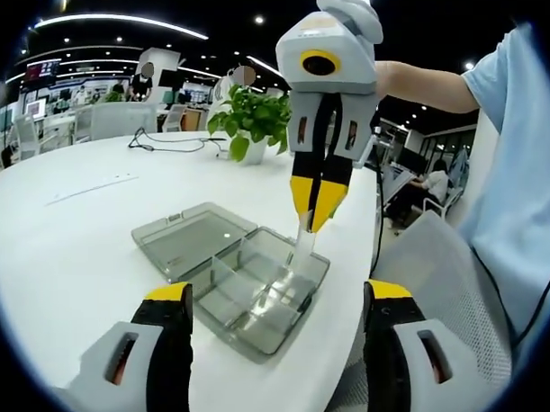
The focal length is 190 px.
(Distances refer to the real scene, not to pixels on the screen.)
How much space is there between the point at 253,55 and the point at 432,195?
5.065 meters

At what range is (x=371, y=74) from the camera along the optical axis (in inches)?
3.91

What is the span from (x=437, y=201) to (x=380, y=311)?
268.9 cm

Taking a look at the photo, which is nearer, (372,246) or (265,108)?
(372,246)

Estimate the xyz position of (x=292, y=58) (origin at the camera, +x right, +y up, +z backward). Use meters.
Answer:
(0.012, 0.103, -0.103)

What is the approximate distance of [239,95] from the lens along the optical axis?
0.634 m

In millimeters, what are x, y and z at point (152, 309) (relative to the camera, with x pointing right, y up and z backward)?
(-62, -53, -71)

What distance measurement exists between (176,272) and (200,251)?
0.164 feet

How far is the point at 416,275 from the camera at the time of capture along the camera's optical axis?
22.4 cm

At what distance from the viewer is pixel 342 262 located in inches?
12.89

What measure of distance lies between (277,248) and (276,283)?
54 millimetres

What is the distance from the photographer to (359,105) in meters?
0.132

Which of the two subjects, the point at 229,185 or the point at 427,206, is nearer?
the point at 229,185

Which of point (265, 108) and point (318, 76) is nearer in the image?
point (318, 76)

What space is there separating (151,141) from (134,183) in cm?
49.2

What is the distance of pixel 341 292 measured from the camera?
25.8 cm

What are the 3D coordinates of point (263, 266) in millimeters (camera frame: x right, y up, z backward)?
(-18, -91, -276)

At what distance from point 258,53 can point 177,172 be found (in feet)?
16.614

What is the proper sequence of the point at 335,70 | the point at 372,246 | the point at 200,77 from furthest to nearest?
the point at 200,77 → the point at 372,246 → the point at 335,70

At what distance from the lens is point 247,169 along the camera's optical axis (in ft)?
2.182

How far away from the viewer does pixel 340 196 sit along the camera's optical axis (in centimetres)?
14.5

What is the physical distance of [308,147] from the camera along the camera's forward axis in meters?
0.157

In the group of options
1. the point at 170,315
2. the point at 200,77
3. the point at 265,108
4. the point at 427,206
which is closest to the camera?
the point at 170,315
